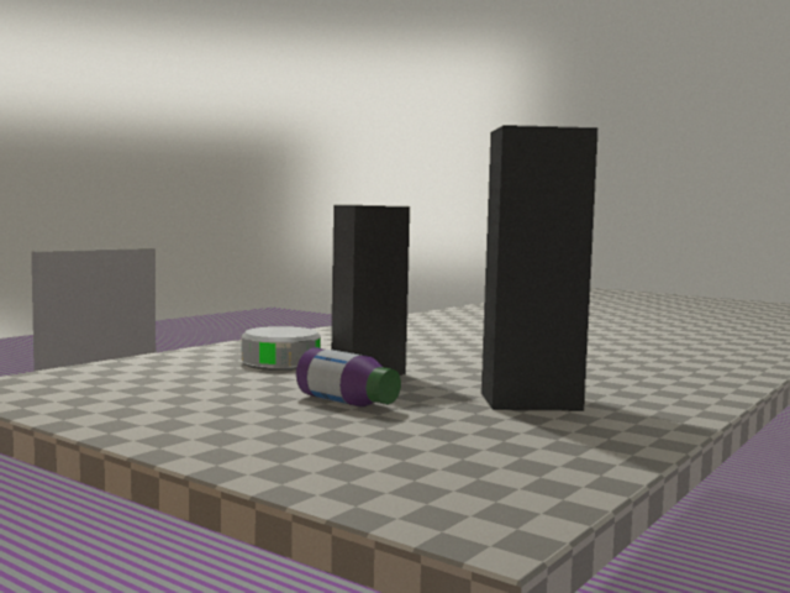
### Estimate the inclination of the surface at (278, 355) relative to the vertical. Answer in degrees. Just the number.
0

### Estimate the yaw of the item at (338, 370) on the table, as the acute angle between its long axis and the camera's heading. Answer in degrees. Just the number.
50

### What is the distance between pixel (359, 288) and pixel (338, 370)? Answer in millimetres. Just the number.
135

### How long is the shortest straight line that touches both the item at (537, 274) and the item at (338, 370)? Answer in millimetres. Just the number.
79

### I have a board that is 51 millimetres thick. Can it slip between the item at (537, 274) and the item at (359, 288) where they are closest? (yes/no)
Yes

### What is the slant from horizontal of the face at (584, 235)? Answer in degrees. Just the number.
90

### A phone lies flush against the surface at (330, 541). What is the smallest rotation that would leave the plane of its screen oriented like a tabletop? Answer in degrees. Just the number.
90

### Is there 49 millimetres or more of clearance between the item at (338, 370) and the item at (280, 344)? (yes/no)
Yes

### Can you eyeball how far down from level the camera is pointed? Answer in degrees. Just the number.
6

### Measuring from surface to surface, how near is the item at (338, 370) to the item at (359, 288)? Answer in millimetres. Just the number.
58

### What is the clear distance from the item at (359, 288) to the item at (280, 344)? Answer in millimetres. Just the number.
20

